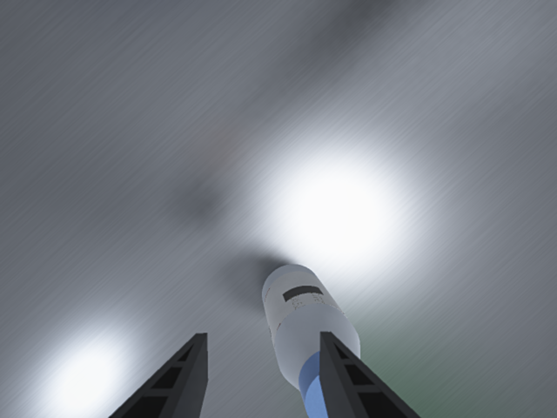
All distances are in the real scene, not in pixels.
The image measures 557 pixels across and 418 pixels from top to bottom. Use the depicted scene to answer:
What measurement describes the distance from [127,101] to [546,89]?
0.946 ft

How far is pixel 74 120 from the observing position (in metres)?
0.205

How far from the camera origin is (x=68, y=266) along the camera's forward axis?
0.218m

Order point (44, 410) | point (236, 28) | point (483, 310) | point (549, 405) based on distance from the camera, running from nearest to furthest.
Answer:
1. point (236, 28)
2. point (44, 410)
3. point (483, 310)
4. point (549, 405)

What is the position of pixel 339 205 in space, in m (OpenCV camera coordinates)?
(0.043, -0.003, 0.239)

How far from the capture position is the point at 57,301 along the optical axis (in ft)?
0.725

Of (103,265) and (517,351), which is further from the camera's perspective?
(517,351)

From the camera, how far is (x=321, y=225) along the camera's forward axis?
23.9 centimetres

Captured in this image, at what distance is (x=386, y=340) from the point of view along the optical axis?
26.3 centimetres

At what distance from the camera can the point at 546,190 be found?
0.261m

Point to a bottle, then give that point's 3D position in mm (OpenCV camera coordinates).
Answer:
(301, 327), at (11, 57, 164)

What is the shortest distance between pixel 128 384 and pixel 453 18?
0.332m

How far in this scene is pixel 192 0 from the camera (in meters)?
0.204

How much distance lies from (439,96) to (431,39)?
0.037m

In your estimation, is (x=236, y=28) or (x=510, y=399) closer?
(x=236, y=28)

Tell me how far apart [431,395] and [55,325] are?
28.4 cm

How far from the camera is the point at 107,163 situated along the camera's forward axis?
212 mm

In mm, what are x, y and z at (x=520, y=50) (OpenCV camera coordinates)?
(169, -111, 240)
